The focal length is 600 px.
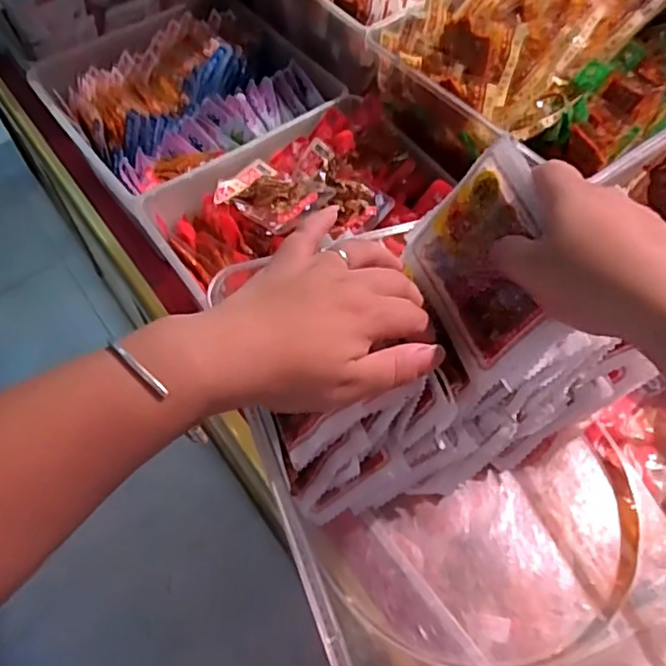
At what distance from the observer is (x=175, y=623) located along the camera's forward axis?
1.172 meters

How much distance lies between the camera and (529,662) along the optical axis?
40.3cm

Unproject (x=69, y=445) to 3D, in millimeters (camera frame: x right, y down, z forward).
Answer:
(-105, 45, 237)

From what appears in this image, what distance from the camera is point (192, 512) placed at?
122.7 cm

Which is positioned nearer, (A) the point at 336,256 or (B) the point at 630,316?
(B) the point at 630,316

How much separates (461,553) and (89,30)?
0.748 meters

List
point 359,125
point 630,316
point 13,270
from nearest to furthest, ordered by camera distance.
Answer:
point 630,316 < point 359,125 < point 13,270

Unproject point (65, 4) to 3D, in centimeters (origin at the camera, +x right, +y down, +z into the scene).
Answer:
(-31.8, -39.1, 71.2)

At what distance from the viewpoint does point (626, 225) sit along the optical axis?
0.838ft

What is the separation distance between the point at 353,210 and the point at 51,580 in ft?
3.061

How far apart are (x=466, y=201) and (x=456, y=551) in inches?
11.87

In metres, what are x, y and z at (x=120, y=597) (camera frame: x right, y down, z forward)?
(-0.413, 0.514, 1.151)

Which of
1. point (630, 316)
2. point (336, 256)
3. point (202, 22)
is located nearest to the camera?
point (630, 316)

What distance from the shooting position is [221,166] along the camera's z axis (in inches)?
25.55

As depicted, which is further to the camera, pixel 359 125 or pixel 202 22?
pixel 202 22

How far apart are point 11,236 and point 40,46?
107.8 centimetres

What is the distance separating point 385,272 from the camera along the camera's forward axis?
0.310 meters

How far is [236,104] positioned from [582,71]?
391 mm

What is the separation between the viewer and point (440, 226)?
36.0 cm

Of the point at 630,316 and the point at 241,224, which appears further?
the point at 241,224

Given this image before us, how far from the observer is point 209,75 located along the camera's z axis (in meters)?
0.762

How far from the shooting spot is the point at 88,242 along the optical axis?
144.8 cm

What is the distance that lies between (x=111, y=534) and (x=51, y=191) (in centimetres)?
81.9
